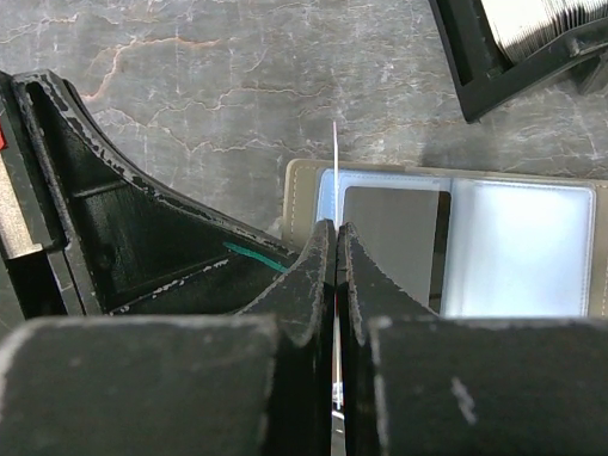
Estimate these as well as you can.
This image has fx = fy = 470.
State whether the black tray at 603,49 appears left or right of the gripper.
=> I'm going with right.
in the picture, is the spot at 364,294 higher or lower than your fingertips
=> In the picture, the spot at 364,294 appears lower than the fingertips.
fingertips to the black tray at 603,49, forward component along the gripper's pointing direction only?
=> Looks like 1.7 in.
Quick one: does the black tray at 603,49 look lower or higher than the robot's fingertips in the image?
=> The black tray at 603,49 is higher in the image.
